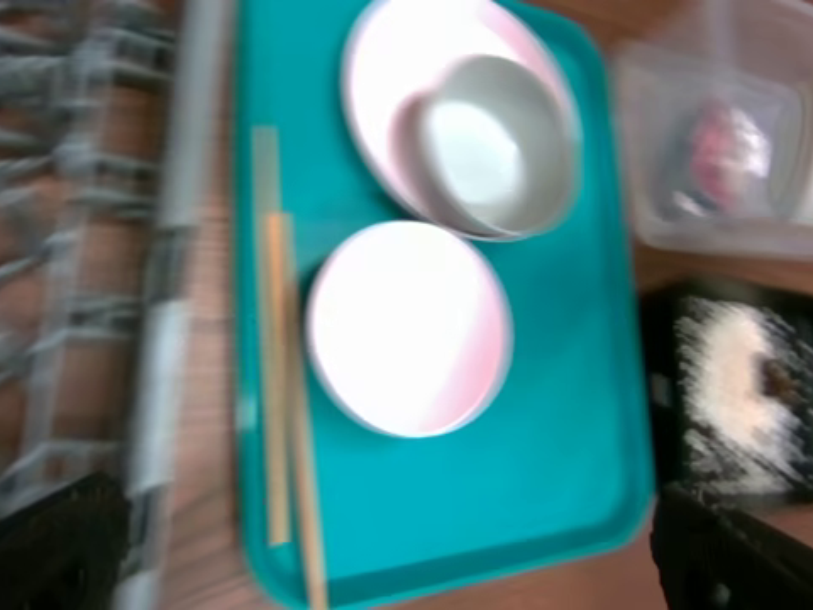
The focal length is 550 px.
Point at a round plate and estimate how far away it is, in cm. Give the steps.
Position in the image: (409, 327)
Opposite edges: (409, 221), (409, 438)
Span in the image = 438 − 221 = 217 px
Real span ≈ 11.8 cm
Depth = focal length × real span ÷ span in the image = 550 × 11.8 ÷ 217 = 29.9 cm
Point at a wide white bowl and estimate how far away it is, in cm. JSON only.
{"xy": [392, 68], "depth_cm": 36.9}
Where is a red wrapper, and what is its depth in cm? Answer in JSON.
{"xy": [722, 144], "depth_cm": 39.0}
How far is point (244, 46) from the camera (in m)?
0.328
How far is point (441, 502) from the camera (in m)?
0.347
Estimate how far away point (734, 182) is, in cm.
38.5
